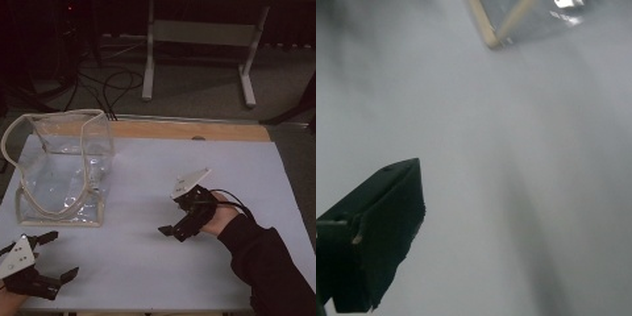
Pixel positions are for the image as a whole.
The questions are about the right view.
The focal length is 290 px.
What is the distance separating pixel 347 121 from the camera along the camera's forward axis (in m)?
0.25

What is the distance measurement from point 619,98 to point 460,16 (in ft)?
0.55

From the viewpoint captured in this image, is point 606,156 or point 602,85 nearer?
point 606,156

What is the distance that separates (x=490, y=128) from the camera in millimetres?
225

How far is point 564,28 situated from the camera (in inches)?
9.92

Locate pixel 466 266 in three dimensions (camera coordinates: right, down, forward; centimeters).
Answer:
(-0.4, 7.1, 18.9)

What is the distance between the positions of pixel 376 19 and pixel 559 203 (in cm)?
24.6

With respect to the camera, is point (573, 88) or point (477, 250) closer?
point (477, 250)

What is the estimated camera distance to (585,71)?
231 millimetres

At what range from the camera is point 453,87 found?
0.807 feet

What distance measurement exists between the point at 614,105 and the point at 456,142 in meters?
0.13

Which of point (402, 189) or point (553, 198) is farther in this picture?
point (553, 198)

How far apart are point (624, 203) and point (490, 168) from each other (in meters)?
0.10

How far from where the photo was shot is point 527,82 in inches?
9.30

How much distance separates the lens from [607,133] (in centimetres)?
20.6

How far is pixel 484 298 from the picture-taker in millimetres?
180

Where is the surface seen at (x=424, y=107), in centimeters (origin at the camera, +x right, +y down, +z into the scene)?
(-3.9, -4.2, 24.3)

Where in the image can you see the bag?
(501,31)
